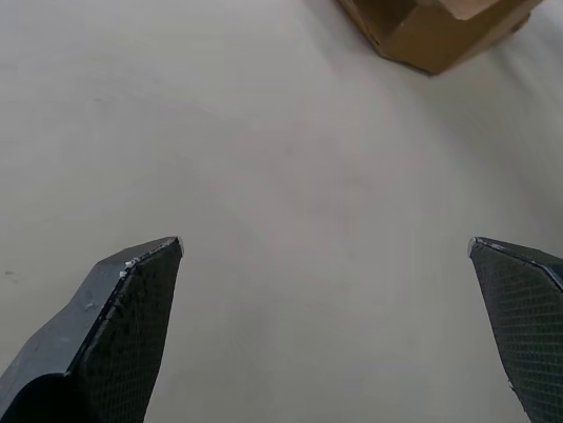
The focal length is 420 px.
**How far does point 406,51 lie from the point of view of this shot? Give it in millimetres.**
213 millimetres or so.

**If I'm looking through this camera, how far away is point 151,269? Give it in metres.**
0.080 metres, roughly.

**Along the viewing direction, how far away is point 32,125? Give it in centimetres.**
About 11.8 centimetres from the camera.

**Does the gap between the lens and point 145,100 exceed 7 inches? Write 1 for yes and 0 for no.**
0

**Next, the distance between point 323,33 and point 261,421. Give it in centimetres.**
About 17.2 centimetres, straight-line.

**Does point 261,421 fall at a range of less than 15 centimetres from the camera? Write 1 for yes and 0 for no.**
1

